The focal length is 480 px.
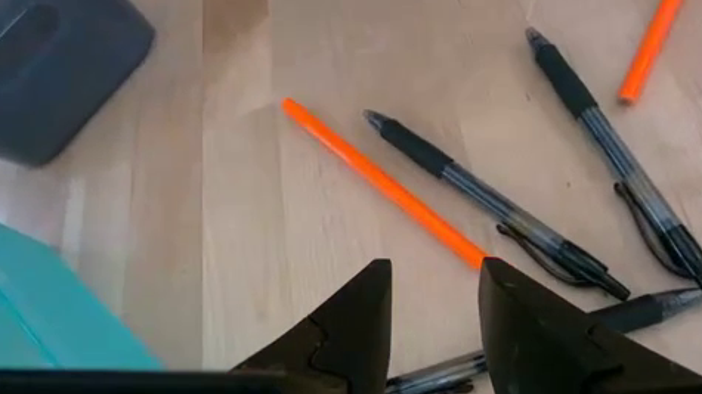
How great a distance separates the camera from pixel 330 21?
0.283 metres

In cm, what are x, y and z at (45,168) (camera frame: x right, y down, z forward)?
(-19.6, -1.8, 32.5)

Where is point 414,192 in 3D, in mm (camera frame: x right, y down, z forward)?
(30, -2, 221)

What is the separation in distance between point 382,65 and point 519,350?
203 mm

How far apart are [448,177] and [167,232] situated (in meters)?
0.155

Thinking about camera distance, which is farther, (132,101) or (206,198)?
(132,101)

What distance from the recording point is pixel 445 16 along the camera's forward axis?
253 mm

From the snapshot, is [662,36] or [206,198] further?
[206,198]

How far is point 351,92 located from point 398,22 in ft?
0.159

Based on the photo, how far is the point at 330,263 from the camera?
0.224 metres

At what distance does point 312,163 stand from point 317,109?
0.032 meters

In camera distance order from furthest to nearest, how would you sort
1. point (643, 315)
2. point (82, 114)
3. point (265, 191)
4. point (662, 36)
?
1. point (82, 114)
2. point (265, 191)
3. point (662, 36)
4. point (643, 315)

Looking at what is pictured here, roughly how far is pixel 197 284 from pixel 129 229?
0.202 feet

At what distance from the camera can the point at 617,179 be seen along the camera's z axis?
0.617ft

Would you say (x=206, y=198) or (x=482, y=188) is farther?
(x=206, y=198)

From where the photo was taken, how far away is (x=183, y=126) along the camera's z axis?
294mm

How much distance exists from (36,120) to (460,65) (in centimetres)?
24.4

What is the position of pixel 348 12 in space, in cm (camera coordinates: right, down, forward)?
(-0.1, -10.8, 28.1)

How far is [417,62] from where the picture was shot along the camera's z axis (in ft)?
0.815

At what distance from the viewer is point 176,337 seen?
9.42 inches

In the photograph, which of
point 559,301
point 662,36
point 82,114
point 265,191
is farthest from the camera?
point 82,114

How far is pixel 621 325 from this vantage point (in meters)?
0.163

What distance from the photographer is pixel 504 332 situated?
0.084 m
